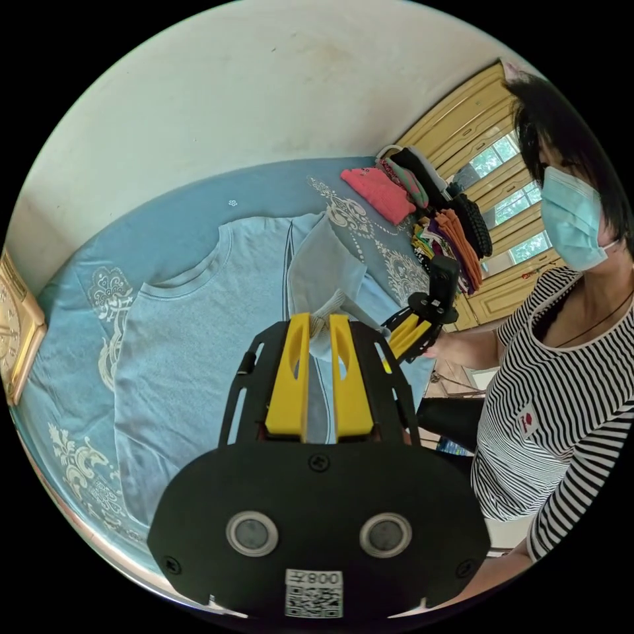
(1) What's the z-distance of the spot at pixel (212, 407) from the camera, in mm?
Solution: 352 millimetres
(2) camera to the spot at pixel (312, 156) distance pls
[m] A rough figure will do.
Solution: 0.78 metres
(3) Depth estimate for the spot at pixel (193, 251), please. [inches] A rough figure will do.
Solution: 16 inches
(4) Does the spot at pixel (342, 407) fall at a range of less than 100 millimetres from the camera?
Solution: yep
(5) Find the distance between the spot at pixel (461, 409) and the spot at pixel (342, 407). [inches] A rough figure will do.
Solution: 35 inches
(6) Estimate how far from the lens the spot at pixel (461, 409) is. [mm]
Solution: 612 millimetres
